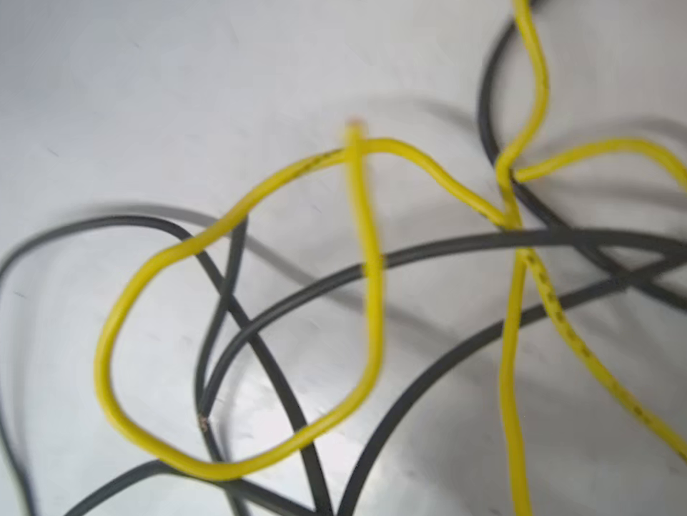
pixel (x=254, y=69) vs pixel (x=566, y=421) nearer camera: pixel (x=566, y=421)
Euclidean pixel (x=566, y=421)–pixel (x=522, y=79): 7.4 cm
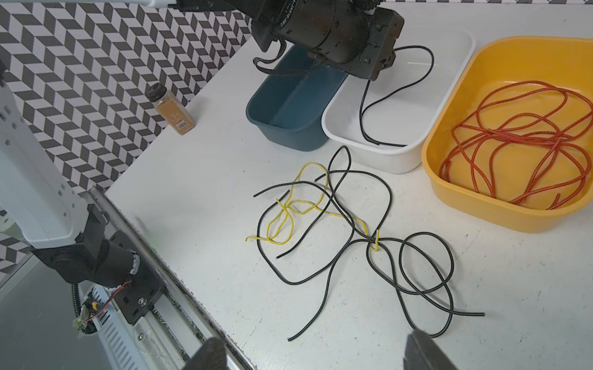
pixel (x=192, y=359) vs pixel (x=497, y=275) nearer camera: pixel (x=192, y=359)
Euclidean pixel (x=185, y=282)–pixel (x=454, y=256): 40.5 cm
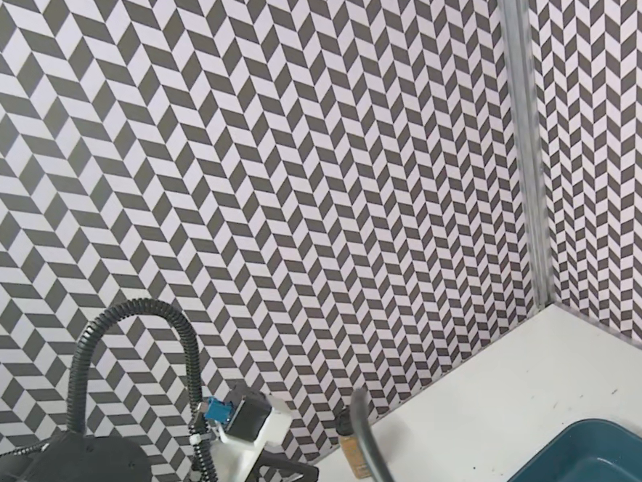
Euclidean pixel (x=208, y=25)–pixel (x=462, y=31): 36.0 cm
